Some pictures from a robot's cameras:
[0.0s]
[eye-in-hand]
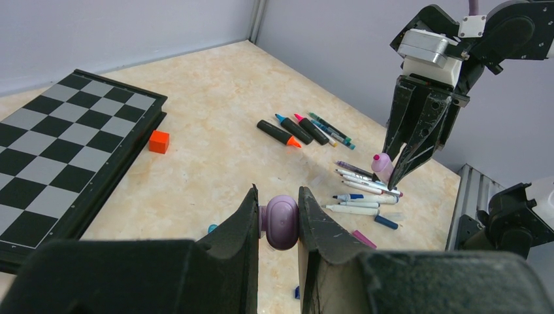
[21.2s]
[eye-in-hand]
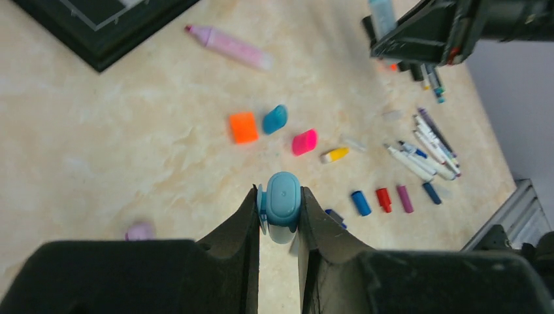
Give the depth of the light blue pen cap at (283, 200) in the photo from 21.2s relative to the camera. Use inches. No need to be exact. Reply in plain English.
The camera is 5 in from the light blue pen cap at (283, 200) in the photo from 21.2s.
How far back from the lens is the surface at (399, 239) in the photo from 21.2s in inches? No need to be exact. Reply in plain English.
Maybe 16 in.
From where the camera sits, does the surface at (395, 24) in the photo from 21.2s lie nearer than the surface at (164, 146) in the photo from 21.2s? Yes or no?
No.
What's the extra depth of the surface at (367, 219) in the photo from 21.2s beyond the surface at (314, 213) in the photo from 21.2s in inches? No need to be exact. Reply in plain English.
Around 11 in deeper.
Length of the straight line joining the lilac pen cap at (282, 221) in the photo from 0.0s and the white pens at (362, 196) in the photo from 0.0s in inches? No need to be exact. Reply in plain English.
Best guess: 17 in.
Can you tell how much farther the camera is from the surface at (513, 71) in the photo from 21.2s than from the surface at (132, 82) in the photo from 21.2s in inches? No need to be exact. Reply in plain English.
By about 14 in.
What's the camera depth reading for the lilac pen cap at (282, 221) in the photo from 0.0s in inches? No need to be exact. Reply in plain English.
Depth: 5 in.
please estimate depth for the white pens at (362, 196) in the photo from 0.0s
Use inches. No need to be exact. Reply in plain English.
20 in from the camera.
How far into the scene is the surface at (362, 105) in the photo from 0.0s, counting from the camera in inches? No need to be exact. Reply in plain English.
Estimated at 32 in.
